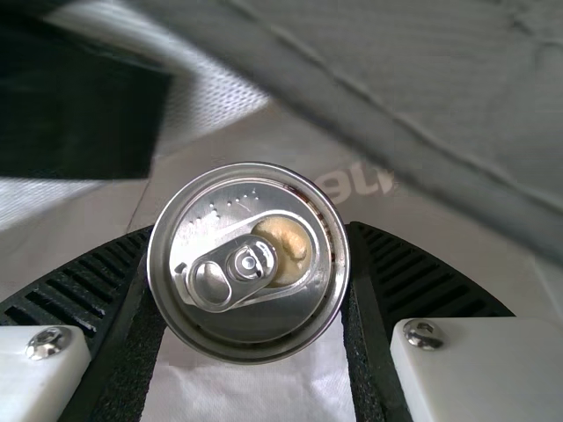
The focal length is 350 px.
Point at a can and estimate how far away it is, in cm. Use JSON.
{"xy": [249, 254], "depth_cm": 9.0}
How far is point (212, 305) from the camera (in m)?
0.089
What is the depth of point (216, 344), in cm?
9.0
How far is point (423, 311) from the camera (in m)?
0.077
